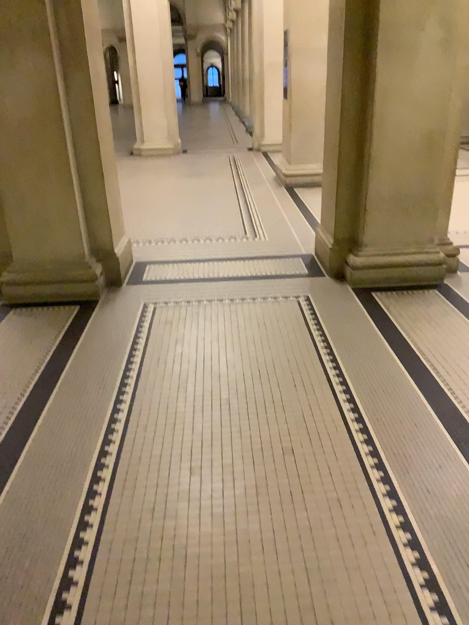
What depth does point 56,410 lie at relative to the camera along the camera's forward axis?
8.55 feet

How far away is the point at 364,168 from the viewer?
12.5 feet

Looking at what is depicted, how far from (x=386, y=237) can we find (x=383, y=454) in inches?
82.8

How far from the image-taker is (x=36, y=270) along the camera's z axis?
152 inches

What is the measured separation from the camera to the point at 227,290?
13.2ft

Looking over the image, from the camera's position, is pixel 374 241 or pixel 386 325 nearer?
pixel 386 325

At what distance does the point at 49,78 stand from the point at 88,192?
797 mm

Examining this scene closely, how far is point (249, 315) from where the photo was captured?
11.8 ft

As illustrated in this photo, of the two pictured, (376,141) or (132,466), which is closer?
(132,466)

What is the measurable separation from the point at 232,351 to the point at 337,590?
5.41 ft

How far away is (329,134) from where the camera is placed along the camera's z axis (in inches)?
162

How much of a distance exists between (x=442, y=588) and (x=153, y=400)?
1.54m

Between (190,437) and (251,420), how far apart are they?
31 centimetres

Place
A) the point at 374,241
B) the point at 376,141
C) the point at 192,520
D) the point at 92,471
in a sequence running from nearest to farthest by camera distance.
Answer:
the point at 192,520 < the point at 92,471 < the point at 376,141 < the point at 374,241

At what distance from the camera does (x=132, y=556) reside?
1.78 m

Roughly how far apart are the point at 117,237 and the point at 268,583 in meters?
3.17

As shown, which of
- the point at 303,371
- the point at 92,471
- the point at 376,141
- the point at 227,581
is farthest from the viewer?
the point at 376,141

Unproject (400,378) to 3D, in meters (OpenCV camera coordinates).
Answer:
(0.89, 0.39, 2.78)

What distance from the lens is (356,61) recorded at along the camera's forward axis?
3605 mm

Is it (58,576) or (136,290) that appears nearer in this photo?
(58,576)

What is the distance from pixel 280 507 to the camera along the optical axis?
6.41 feet

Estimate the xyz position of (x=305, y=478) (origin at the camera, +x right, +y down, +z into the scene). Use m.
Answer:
(0.29, 0.70, 2.10)

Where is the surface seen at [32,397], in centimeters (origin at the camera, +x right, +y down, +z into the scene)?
(-106, 49, 272)
